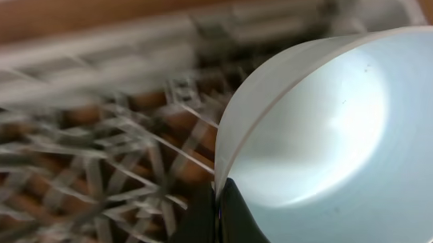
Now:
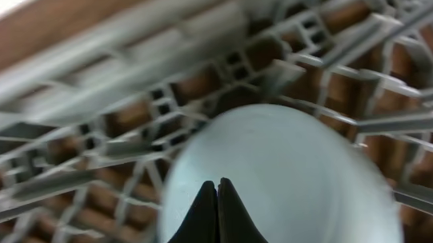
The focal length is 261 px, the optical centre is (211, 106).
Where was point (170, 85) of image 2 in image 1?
[124, 94]
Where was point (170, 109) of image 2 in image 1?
[119, 116]
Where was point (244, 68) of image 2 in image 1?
[190, 94]
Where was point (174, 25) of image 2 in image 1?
[134, 49]
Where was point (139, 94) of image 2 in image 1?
[94, 97]
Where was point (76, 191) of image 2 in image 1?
[12, 173]
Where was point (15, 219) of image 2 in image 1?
out of view
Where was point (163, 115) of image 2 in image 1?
[112, 119]
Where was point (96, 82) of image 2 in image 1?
[56, 79]
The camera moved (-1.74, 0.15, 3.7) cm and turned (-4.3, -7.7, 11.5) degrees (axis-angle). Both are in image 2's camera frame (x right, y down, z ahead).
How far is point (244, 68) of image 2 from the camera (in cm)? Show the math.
Same point in image 1: (190, 94)
Lens distortion: small
Without the rotation = (190, 94) rotated by (4.3, 7.7, -11.5) degrees = (221, 75)
Parallax in x = 221 − 244 = -23 px
Pixels from centre = 221 − 211 = 10 px
Depth = (focal length × move right − pixels from centre × move ahead) / parallax = (261 × (-1.74) − 10 × 3.7) / (-23) = (-454.14 − 37) / (-23) = -491.14 / (-23) = 21.4 cm
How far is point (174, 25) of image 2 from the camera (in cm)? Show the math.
Same point in image 1: (134, 49)
Lens distortion: small
Without the rotation = (134, 49) rotated by (4.3, 7.7, -11.5) degrees = (158, 43)
Parallax in y = 43 − 25 = 18 px
Pixels from centre = 43 − 106 = -63 px
Depth = (focal length × move down − pixels from centre × move ahead) / parallax = (261 × 0.15 − (-63) × 3.7) / 18 = (39.15 − (-233.1)) / 18 = 272.25 / 18 = 15.1 cm
